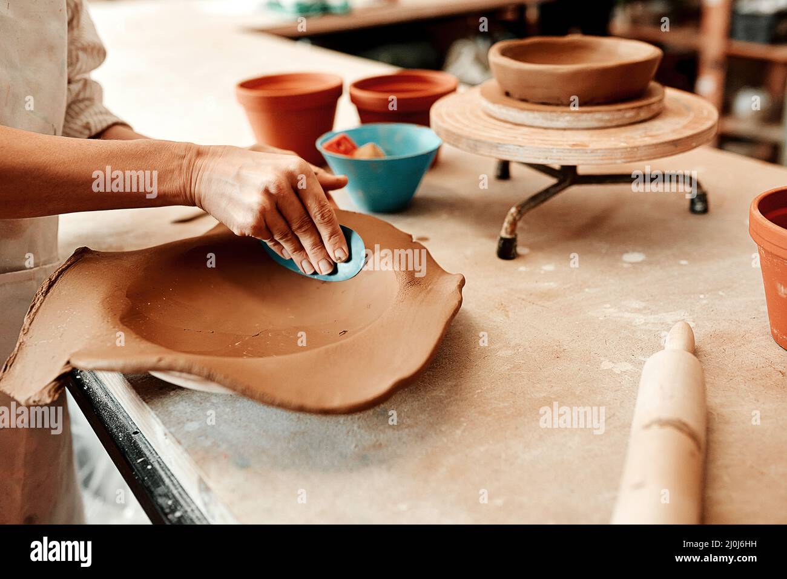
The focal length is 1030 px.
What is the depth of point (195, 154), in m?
1.055
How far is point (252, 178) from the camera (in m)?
1.026
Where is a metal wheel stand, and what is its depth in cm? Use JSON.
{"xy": [559, 186], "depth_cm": 126.4}
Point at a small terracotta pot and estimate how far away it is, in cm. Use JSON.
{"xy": [291, 109], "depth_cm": 141.3}
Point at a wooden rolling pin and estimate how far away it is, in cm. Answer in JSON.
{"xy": [666, 438], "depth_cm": 87.0}
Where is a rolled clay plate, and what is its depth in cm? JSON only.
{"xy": [571, 114], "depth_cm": 118.6}
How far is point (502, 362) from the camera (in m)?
1.022
